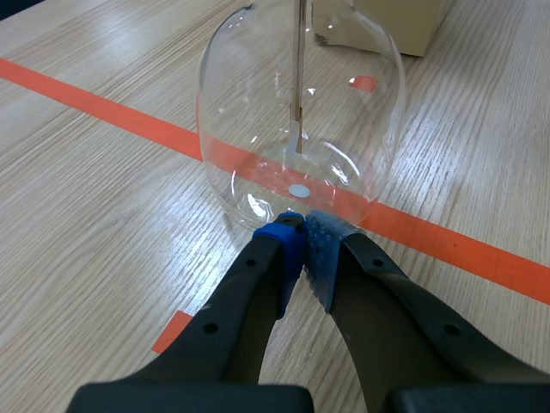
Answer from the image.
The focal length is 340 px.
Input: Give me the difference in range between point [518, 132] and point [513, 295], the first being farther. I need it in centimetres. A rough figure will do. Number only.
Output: 6
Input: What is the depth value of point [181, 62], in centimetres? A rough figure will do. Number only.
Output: 29
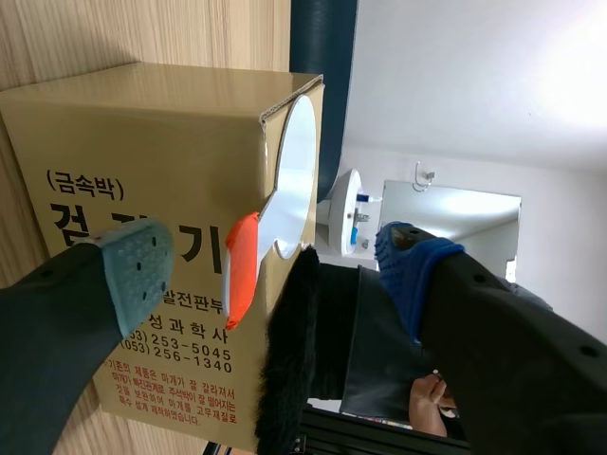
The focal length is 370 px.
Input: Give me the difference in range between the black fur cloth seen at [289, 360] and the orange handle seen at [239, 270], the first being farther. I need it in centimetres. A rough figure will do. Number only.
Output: 6
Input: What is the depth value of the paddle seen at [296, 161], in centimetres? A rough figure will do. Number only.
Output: 15
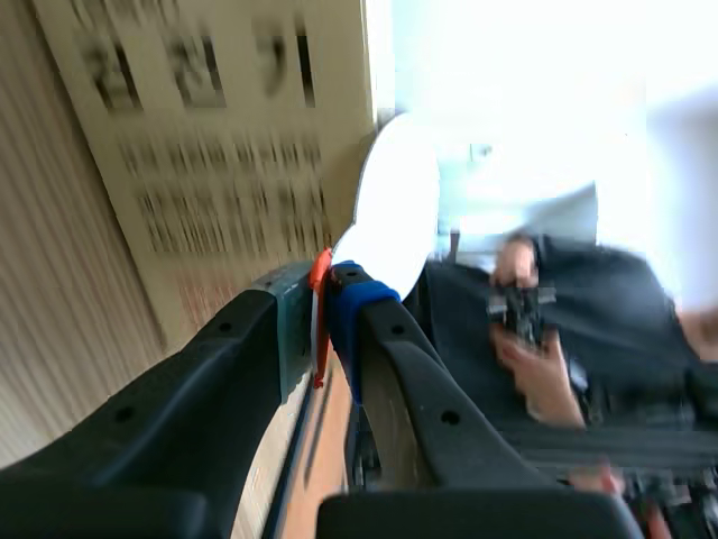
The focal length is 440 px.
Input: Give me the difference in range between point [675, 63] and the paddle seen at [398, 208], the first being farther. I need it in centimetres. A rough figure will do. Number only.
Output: 172
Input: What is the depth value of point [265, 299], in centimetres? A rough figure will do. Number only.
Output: 9
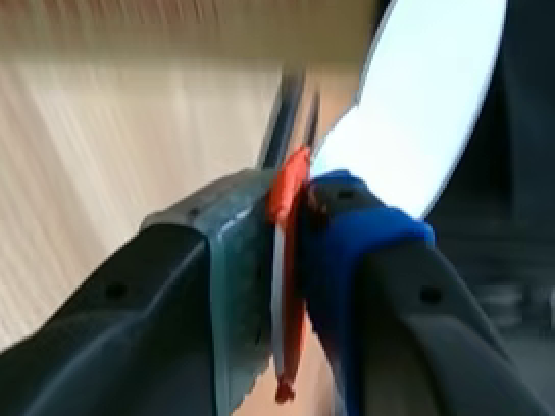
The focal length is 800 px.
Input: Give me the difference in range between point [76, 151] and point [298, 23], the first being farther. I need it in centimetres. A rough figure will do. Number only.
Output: 9
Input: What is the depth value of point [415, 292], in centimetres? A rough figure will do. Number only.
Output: 8
